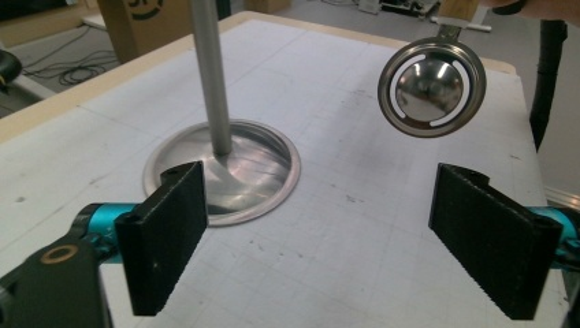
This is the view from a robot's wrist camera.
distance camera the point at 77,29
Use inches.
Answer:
85.7 inches
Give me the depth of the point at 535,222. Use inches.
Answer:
2.5 inches
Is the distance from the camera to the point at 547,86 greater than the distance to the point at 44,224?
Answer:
yep
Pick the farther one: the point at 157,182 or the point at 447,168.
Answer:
the point at 157,182
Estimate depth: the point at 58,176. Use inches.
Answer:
10.7 inches
